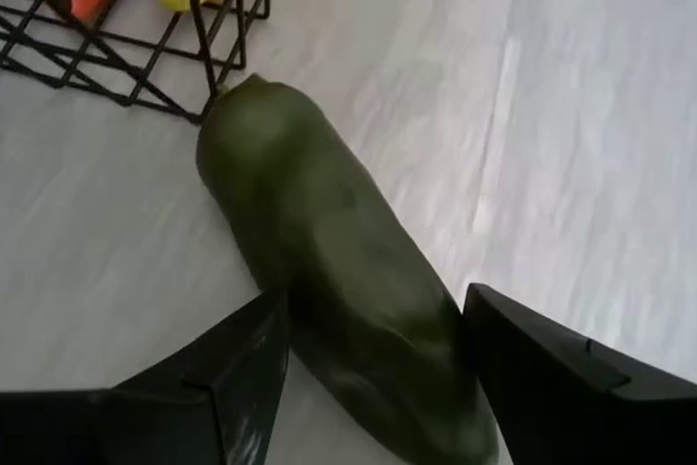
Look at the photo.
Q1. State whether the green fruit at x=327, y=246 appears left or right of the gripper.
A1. left

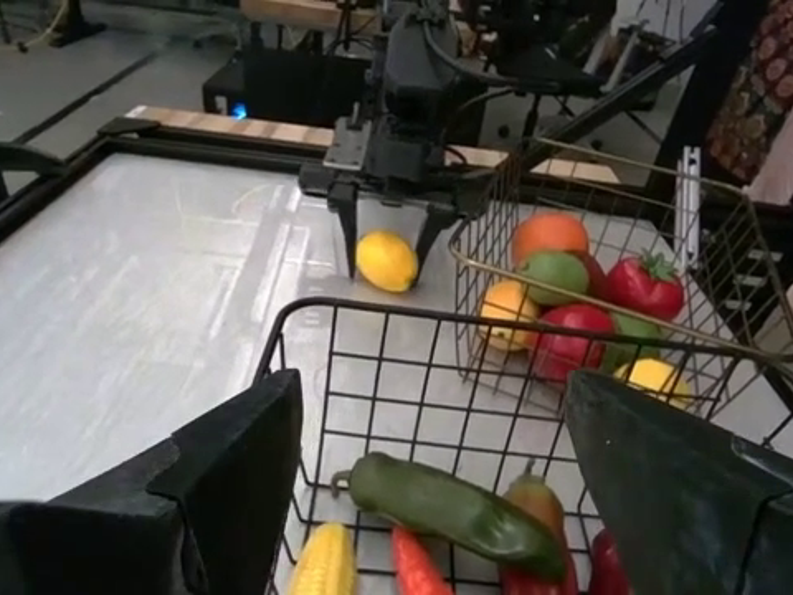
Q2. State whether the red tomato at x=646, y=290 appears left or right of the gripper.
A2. right

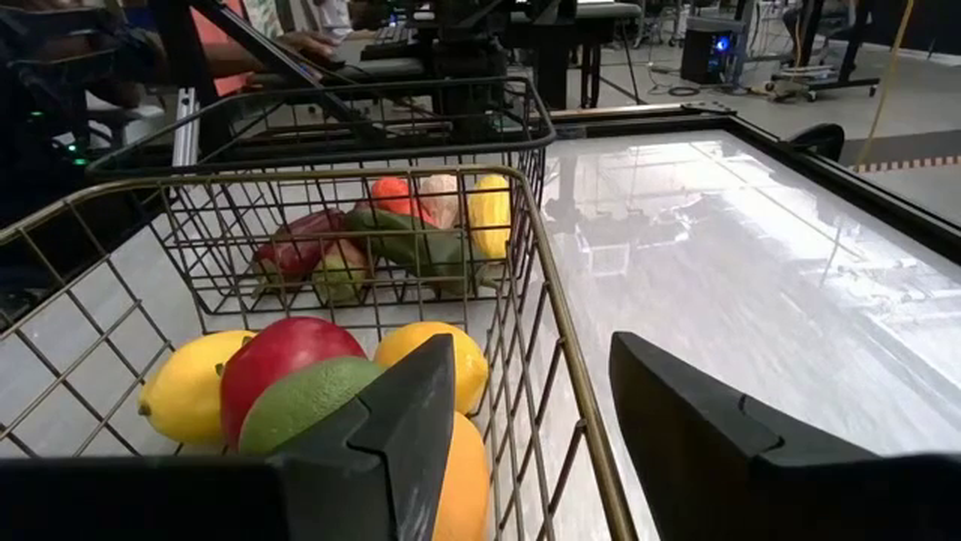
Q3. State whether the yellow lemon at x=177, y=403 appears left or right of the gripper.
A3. left

